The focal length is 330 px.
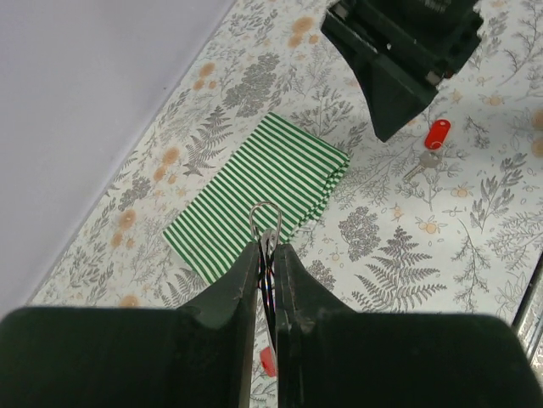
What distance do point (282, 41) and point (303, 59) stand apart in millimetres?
80

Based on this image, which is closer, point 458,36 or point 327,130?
point 458,36

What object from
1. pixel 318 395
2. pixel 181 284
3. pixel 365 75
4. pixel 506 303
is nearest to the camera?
pixel 318 395

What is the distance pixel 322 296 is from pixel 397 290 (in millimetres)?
340

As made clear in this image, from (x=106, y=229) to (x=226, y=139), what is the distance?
29.4 cm

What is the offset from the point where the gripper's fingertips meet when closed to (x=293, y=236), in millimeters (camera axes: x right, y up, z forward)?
(31, -21, 321)

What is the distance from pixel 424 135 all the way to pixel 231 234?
1.015 ft

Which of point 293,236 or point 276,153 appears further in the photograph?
point 276,153

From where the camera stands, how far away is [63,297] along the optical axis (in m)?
0.614

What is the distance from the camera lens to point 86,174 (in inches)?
26.76

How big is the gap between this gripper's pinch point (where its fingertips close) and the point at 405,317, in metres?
0.118

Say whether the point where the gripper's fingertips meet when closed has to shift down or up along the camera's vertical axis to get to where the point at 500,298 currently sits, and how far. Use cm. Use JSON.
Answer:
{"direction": "down", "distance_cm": 7.7}

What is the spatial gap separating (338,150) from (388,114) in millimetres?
194

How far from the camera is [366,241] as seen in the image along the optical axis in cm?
42.6

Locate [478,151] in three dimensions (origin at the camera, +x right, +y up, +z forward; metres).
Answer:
(0.260, 0.072, 0.413)

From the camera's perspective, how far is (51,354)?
31 millimetres

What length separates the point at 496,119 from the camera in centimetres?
41.9

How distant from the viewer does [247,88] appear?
63.5 centimetres

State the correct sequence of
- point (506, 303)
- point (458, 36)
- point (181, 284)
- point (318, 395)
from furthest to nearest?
point (181, 284) → point (506, 303) → point (458, 36) → point (318, 395)

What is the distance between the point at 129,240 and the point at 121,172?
168mm

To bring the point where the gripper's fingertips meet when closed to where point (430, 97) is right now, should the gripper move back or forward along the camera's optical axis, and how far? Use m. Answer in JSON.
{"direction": "forward", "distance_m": 0.086}

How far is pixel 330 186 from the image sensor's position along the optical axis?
462mm

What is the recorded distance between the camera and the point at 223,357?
50 mm

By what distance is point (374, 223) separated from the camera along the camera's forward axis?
43.1 cm

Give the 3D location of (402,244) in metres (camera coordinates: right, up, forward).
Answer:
(0.159, -0.044, 0.406)

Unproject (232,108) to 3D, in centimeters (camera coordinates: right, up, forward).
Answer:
(-7.8, 19.1, 62.9)

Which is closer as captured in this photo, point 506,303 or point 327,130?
point 506,303
